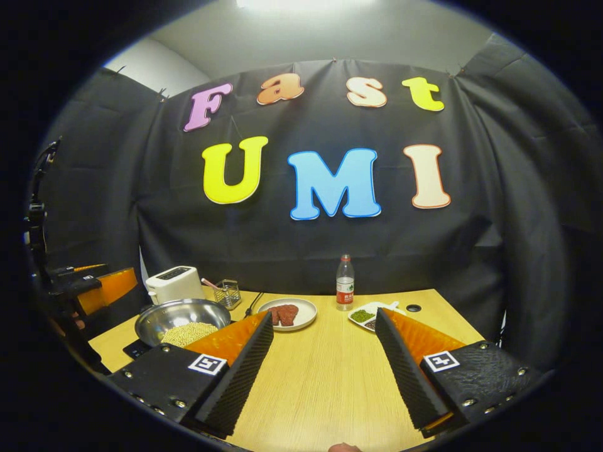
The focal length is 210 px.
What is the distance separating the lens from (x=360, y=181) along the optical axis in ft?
2.368

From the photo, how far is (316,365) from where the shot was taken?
0.365 metres

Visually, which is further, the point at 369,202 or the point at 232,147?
the point at 232,147

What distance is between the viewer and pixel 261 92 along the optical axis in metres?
0.804

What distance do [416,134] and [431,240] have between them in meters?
0.506

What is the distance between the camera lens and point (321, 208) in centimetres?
76.2

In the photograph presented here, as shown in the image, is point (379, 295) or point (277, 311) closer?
point (277, 311)

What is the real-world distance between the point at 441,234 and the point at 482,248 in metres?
0.206

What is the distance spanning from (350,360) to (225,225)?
2.399 feet

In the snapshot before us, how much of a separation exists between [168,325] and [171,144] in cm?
94.2

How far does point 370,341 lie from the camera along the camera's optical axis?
0.430 metres

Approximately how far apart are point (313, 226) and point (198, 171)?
61.5 cm

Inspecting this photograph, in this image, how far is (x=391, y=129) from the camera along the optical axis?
0.682 m

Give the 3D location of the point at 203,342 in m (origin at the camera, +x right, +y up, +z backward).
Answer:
(-0.060, -0.076, -0.089)

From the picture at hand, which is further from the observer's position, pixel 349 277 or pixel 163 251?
pixel 163 251

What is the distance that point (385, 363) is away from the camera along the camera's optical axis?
0.328 meters

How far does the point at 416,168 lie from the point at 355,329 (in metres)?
0.694

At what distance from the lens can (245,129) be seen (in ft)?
2.650

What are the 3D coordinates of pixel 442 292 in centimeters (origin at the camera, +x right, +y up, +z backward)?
(59.2, -32.3, -65.5)

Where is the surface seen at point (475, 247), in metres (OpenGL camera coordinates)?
(0.703, -0.096, -0.585)

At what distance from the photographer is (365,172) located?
716 mm
